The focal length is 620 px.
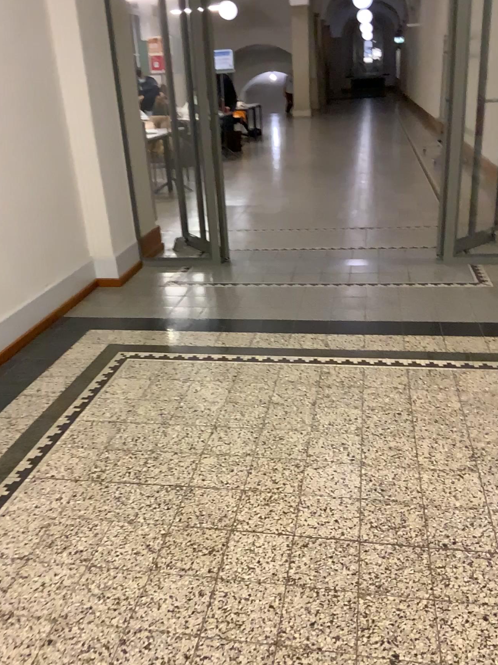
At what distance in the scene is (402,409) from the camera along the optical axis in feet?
8.54

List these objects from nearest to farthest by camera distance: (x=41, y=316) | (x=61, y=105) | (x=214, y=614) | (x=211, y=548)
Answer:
(x=214, y=614)
(x=211, y=548)
(x=41, y=316)
(x=61, y=105)

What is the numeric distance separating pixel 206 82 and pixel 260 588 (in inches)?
145

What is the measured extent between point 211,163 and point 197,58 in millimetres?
728

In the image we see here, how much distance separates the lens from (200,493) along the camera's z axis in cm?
216

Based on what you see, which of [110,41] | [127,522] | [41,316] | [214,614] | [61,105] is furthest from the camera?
[110,41]

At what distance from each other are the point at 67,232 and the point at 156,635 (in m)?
3.08

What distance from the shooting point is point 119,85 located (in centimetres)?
448

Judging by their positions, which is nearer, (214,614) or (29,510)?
(214,614)

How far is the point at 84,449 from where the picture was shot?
2445 mm

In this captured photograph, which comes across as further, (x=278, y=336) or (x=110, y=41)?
(x=110, y=41)

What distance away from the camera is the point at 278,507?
206 centimetres

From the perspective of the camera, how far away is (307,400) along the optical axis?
272 centimetres

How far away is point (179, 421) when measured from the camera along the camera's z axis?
8.56 ft

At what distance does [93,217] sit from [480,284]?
2.64m

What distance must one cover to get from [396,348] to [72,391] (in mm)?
1622

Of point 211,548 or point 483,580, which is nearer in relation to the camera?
point 483,580

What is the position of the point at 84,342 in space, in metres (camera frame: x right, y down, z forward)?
(-0.92, 0.06, 3.44)

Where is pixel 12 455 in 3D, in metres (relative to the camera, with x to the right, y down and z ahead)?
(-0.93, 0.48, 2.44)

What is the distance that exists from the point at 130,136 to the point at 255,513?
3.53 metres

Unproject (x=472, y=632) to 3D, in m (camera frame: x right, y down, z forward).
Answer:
(0.57, 0.76, 1.58)

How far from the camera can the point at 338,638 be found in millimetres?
1581

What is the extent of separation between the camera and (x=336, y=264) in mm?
4470
